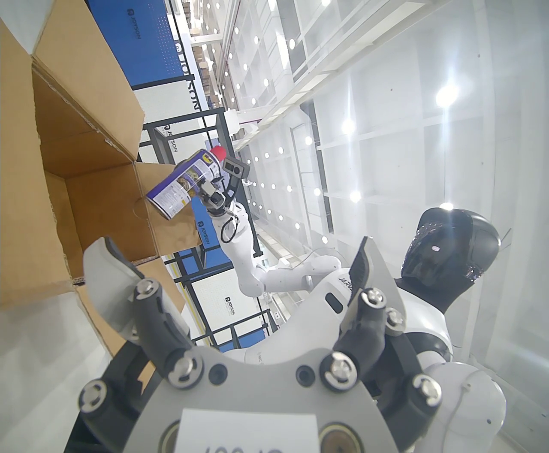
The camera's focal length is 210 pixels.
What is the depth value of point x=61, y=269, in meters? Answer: Looks like 0.162 m.
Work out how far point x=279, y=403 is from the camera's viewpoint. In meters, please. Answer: The camera is 0.052 m from point x=279, y=403.
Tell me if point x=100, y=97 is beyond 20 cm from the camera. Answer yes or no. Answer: Yes
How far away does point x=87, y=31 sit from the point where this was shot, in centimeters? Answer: Close to 23.5 cm.
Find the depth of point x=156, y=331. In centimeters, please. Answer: 6.6 cm, roughly.
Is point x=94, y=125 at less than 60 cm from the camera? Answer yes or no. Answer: Yes
